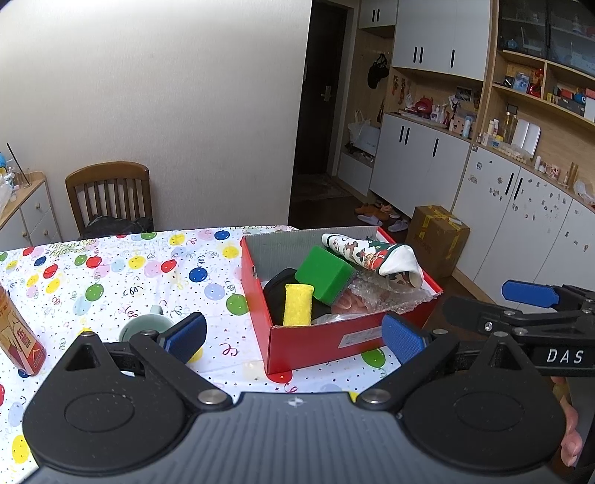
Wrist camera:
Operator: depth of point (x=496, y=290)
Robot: 1.501 meters
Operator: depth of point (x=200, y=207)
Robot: 1.342 meters
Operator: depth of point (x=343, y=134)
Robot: 2.961 meters
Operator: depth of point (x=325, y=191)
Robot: 2.971 meters
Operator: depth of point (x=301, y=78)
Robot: 1.167 meters
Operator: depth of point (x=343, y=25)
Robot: 2.369 meters
